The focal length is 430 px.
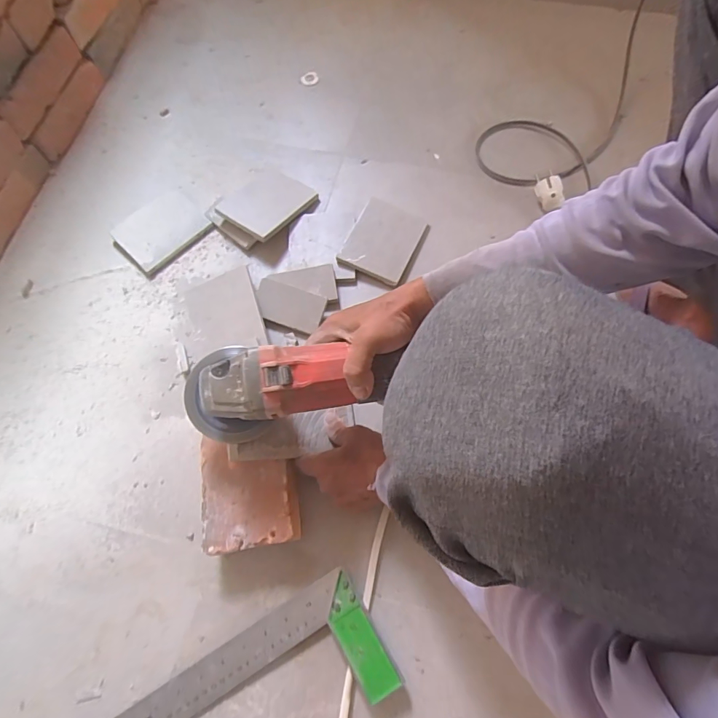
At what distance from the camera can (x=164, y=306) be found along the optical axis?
594mm

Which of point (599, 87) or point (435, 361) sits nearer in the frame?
point (435, 361)

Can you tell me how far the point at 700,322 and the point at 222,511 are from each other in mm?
553

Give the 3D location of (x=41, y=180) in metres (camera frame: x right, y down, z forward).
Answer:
(-0.470, -0.265, 0.657)

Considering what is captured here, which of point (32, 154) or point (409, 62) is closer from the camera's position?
point (32, 154)

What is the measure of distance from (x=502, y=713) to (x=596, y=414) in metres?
0.439

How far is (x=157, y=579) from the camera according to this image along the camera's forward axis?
47.5cm

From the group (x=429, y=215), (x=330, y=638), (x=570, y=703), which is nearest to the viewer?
(x=570, y=703)

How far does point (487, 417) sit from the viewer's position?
0.455 ft

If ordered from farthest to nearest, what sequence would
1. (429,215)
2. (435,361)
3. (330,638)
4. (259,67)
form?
(259,67)
(429,215)
(330,638)
(435,361)

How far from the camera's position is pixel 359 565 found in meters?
0.466

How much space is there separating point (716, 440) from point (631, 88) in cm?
82.4

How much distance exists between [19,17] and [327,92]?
42.1 cm

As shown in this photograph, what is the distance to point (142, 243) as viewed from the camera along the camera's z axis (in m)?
0.620

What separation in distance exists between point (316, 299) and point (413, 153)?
30.7 centimetres

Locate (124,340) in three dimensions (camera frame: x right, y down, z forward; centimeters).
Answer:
(-31.0, -2.4, 57.8)

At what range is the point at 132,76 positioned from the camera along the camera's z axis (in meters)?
0.734

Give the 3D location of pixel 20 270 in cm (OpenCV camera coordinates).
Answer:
(-47.2, -12.3, 61.5)

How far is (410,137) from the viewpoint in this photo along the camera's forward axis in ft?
2.273

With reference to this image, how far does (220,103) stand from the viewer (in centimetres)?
71.2

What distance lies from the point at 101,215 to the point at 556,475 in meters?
0.720

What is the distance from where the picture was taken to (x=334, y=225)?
0.621 meters

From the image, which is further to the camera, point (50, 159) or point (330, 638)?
point (50, 159)
